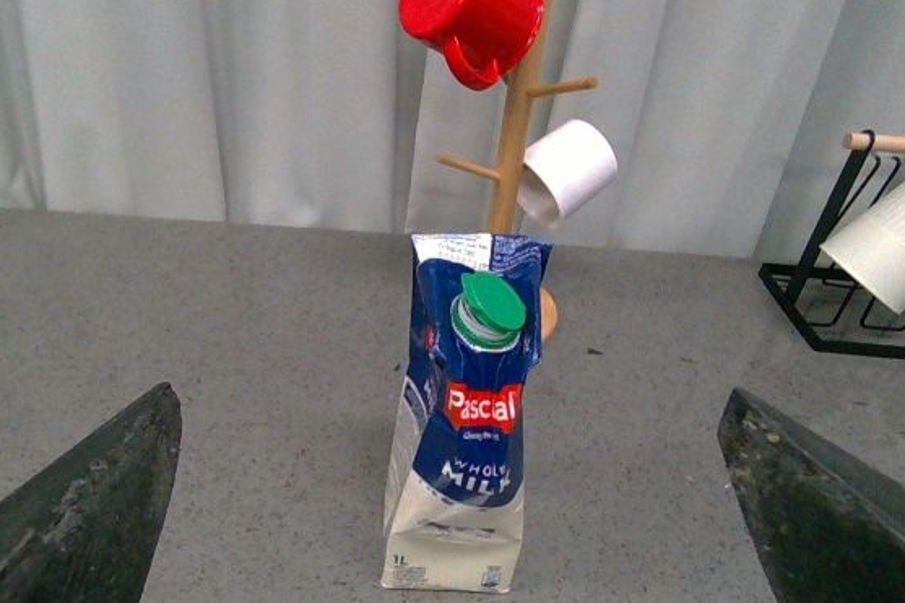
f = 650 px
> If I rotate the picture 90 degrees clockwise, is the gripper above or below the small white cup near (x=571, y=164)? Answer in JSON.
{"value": "above"}
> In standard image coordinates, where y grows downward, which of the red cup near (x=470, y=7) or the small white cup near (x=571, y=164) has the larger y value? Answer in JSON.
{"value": "the small white cup"}
